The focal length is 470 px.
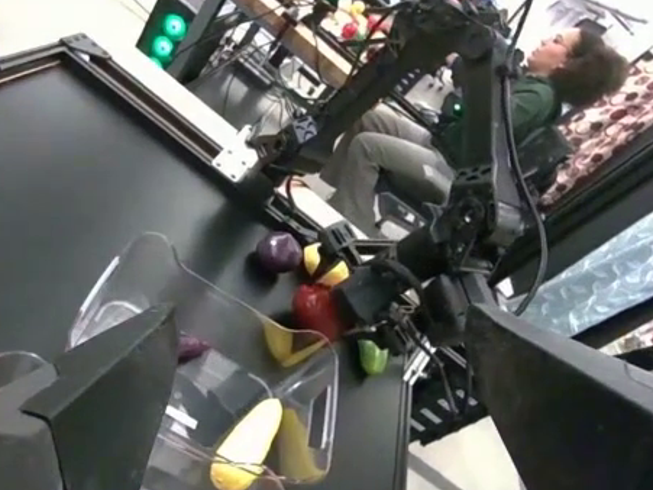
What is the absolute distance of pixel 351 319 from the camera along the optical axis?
21.34 inches

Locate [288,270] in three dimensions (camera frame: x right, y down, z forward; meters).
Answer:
(-0.058, 0.037, 0.694)

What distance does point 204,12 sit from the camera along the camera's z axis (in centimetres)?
176.8

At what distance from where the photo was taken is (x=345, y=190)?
2082 millimetres

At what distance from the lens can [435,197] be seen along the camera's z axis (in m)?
2.199

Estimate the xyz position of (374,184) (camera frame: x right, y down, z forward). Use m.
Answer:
(0.202, -0.264, 2.091)

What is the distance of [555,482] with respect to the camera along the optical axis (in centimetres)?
8.1

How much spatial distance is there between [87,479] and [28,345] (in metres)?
0.427

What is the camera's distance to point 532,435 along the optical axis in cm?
8.7

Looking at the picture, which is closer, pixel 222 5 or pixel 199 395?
pixel 199 395

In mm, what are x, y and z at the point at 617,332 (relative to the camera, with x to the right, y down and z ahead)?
(1471, 446, 2505)

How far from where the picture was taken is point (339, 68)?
1.652m

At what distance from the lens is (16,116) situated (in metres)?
0.567

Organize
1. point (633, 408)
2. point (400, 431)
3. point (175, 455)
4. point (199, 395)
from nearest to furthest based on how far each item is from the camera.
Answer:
point (633, 408) → point (175, 455) → point (199, 395) → point (400, 431)

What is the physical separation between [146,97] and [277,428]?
572mm

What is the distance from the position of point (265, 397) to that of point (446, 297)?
0.241 metres

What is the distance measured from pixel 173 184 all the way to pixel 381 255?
13.19 inches

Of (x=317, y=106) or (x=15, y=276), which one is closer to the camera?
(x=15, y=276)

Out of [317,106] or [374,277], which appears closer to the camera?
[374,277]

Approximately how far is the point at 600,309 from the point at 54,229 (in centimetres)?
284.3

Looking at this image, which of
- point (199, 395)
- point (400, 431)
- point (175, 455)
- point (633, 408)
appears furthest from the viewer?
point (400, 431)

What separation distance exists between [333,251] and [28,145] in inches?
15.95

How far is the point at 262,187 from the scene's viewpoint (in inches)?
29.91
